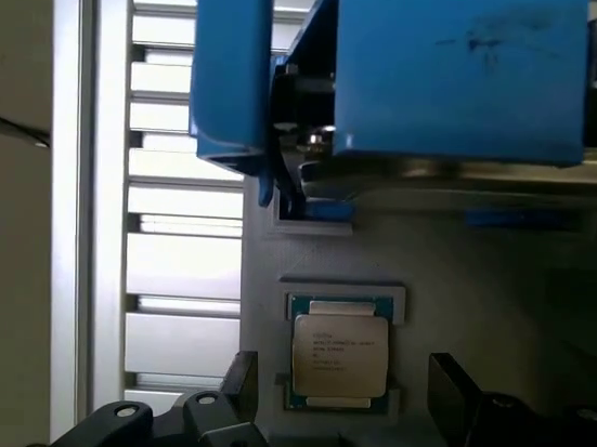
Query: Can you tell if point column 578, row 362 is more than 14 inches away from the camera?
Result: Nope.
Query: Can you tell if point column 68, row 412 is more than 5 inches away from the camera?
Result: Yep.
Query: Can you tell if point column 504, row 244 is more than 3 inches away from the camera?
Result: Yep.
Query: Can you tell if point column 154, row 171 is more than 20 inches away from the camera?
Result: Nope.
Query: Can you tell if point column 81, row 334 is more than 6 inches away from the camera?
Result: Yep.
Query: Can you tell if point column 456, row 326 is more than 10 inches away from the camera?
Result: Nope.
